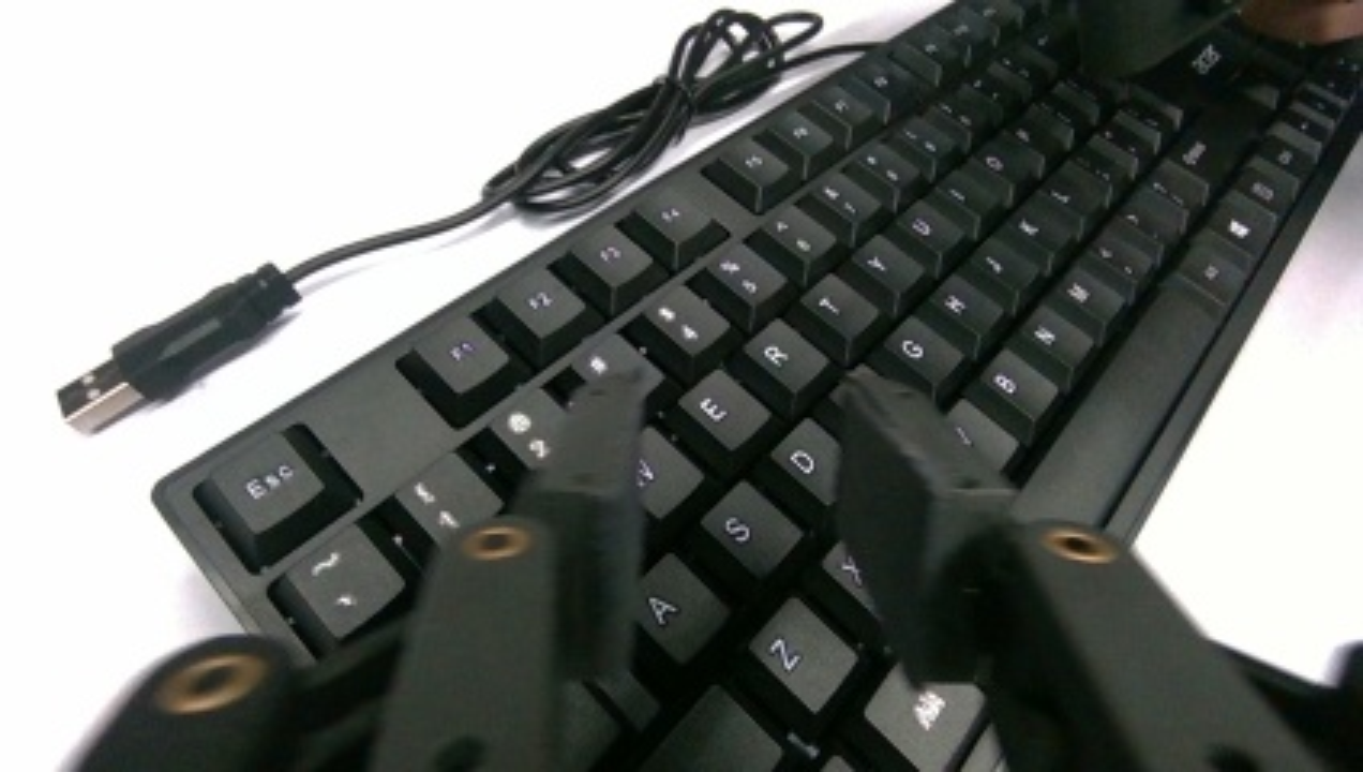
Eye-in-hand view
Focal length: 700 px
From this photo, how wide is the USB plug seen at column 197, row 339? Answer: That'd be about 1.3cm.
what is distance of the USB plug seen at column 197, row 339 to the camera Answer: The depth is 13.8cm.
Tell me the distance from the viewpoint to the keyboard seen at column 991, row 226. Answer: 17.9cm.
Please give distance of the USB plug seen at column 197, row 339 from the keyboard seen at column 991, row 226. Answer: About 18.3cm.
